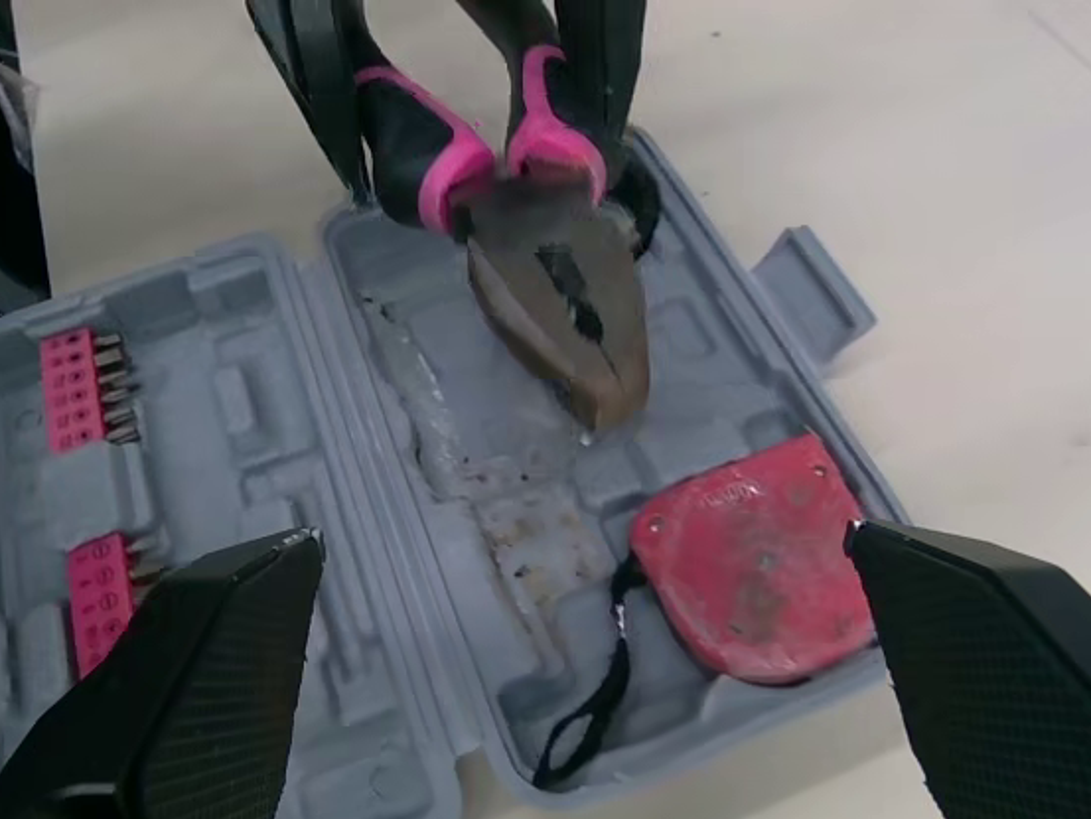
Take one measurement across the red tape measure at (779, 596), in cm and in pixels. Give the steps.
Real size ≈ 5.8 cm
Edges: (715, 468), (817, 672)
Size in the image = √((817 - 715)² + (672 - 468)²) = 228 px
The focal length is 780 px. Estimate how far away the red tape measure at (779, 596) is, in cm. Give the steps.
Distance from the camera = focal length × real size / size in the image = 780 × 5.8 / 228 = 19.8 cm
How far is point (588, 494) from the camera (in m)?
0.222
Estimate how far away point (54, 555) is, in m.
0.223
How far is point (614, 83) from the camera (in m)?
0.157
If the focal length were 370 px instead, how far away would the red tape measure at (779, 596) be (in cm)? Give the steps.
Distance from the camera = focal length × real size / size in the image = 370 × 5.8 / 228 = 9.4 cm
